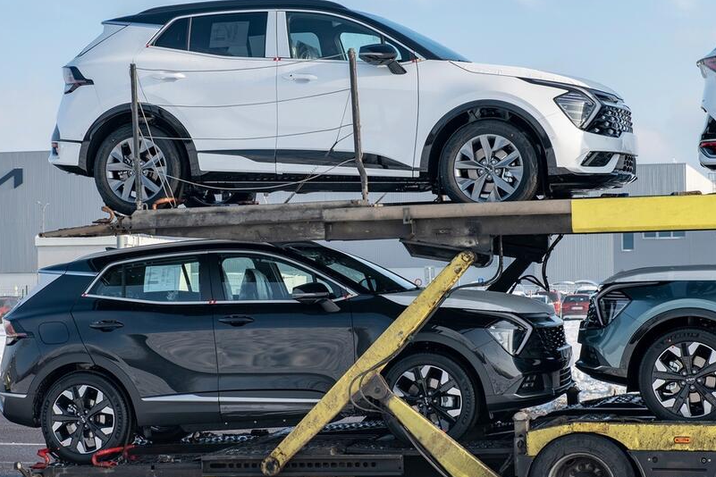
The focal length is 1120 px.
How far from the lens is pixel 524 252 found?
341 inches

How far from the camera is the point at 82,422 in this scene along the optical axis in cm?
824

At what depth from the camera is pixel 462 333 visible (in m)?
7.87

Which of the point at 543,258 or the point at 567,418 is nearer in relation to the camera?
the point at 567,418

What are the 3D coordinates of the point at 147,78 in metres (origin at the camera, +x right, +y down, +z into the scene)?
(-1.58, -1.20, 8.37)

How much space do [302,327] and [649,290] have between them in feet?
7.87

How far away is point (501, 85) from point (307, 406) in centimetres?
265

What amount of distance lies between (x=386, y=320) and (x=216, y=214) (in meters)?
1.42

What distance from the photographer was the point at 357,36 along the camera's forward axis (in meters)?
8.31

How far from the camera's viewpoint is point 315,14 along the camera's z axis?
27.4 feet

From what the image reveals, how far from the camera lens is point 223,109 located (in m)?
8.24

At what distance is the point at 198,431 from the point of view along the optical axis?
8.77 meters

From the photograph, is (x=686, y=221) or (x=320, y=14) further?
(x=320, y=14)

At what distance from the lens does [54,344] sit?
326 inches

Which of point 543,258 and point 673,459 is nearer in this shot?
point 673,459

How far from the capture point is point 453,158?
790 cm

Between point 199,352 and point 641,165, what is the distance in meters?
58.3

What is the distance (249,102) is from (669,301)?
3.26 metres

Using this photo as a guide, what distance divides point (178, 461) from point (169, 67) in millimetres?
2916

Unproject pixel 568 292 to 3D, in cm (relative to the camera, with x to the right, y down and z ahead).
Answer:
(995, 257, 5339)

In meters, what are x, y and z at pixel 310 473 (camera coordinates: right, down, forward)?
(-0.32, 1.62, 7.63)
